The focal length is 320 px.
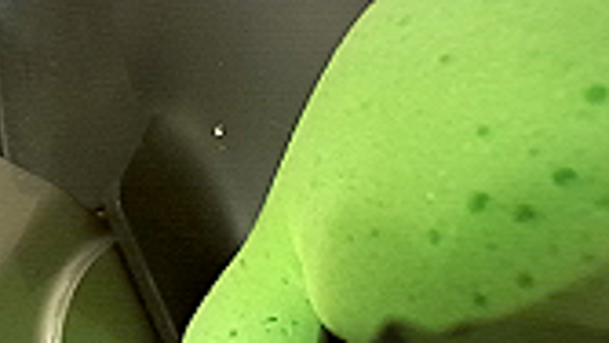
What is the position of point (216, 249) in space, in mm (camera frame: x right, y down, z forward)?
(-52, 47, 187)

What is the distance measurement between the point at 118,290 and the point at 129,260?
0.048 ft

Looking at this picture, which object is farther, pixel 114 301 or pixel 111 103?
pixel 111 103

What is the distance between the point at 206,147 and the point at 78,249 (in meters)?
0.085

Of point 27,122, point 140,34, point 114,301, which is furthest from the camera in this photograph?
point 27,122

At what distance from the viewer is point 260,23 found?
182mm

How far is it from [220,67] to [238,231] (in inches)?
4.01

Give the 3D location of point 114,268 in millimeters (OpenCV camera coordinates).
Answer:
(-98, 50, 160)

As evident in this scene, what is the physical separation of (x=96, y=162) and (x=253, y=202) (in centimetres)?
16.2

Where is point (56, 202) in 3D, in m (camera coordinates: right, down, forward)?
(-0.127, 0.016, 0.158)

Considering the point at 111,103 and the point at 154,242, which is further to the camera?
the point at 111,103

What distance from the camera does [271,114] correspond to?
18.4 cm

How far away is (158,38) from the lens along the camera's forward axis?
0.205m

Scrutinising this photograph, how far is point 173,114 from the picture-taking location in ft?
0.666

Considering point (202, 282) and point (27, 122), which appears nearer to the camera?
point (202, 282)

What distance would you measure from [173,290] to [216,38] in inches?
5.78

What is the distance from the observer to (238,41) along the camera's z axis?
18.7 centimetres

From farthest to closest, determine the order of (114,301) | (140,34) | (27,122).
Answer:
(27,122) > (140,34) > (114,301)

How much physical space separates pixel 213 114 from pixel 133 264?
9.6 cm

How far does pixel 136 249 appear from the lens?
0.532 ft

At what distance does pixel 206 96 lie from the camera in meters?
0.196

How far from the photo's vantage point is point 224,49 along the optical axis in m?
0.190

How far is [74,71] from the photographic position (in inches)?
10.36
